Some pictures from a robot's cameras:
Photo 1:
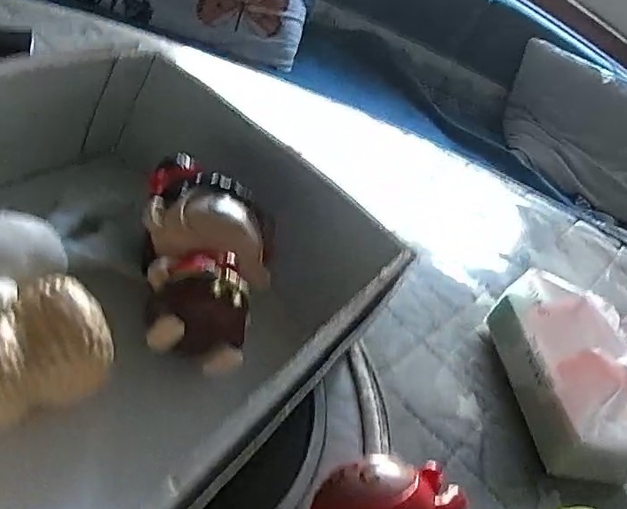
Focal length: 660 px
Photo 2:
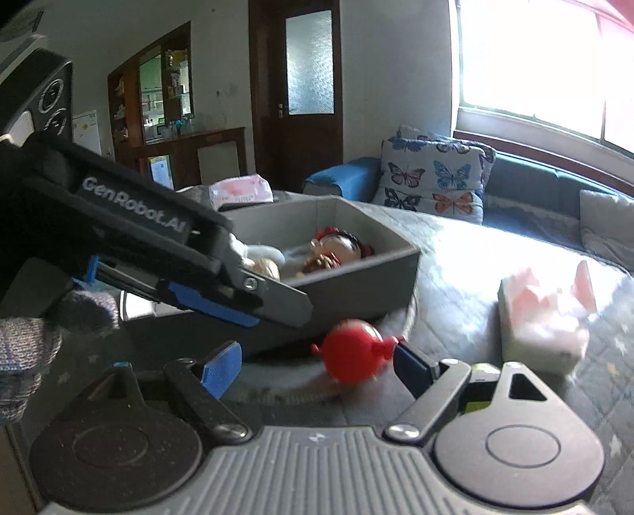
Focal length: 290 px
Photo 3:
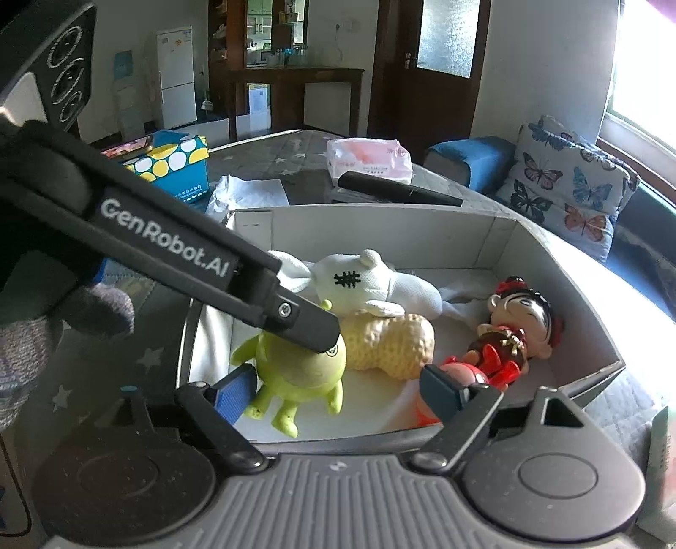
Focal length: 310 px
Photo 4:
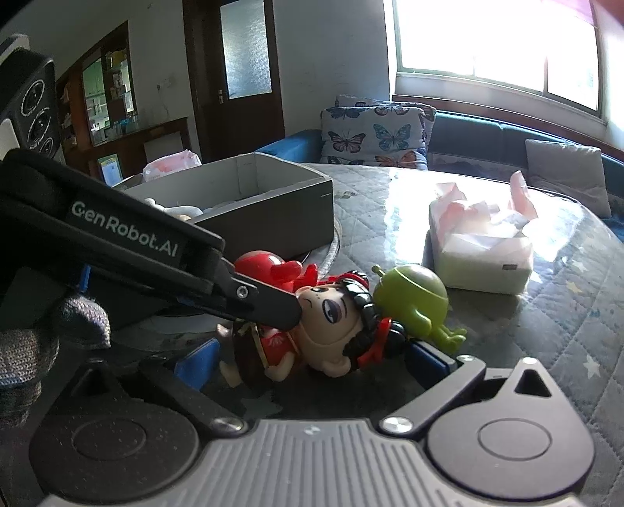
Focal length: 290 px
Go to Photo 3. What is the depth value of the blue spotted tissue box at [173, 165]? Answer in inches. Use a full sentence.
The photo places the blue spotted tissue box at [173, 165] at a depth of 13.3 inches.
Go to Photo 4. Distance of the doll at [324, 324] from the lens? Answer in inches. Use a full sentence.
The doll at [324, 324] has a depth from the camera of 5.7 inches.
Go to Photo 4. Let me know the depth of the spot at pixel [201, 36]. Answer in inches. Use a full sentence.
The spot at pixel [201, 36] appears at a camera distance of 71.7 inches.
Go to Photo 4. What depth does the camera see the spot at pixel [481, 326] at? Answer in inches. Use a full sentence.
In camera coordinates, the spot at pixel [481, 326] has a depth of 7.4 inches.
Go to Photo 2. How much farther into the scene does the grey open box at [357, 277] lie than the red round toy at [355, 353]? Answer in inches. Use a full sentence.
The depth of the grey open box at [357, 277] exceeds that of the red round toy at [355, 353] by 2.2 inches.
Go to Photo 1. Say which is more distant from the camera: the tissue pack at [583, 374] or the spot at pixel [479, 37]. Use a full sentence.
Of the tissue pack at [583, 374] and the spot at pixel [479, 37], the more distant from the viewpoint is the spot at pixel [479, 37].
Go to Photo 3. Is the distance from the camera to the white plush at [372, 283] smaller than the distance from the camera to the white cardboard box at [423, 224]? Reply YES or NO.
YES
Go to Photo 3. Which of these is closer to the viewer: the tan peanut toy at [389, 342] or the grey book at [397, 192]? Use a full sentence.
Of the two, the tan peanut toy at [389, 342] and the grey book at [397, 192], the one nearest the camera is the tan peanut toy.
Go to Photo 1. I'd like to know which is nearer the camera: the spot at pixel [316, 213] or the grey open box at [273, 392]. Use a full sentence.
Comparing the spot at pixel [316, 213] and the grey open box at [273, 392], the smaller distance from the camera belongs to the grey open box at [273, 392].
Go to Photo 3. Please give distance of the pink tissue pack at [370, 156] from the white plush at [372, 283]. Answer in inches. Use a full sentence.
The vector from the pink tissue pack at [370, 156] to the white plush at [372, 283] has a length of 10.9 inches.
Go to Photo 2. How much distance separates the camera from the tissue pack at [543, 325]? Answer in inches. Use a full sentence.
The tissue pack at [543, 325] sits 7.6 inches from the camera.
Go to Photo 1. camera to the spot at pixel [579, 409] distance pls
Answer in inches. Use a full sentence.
Looking through the camera, the spot at pixel [579, 409] is about 12.7 inches away.
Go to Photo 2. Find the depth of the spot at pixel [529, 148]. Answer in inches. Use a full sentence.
Relative to the camera, the spot at pixel [529, 148] sits at a depth of 62.4 inches.
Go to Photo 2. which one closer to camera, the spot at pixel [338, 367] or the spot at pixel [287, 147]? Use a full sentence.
Between the spot at pixel [338, 367] and the spot at pixel [287, 147], the lens is nearest to the spot at pixel [338, 367].
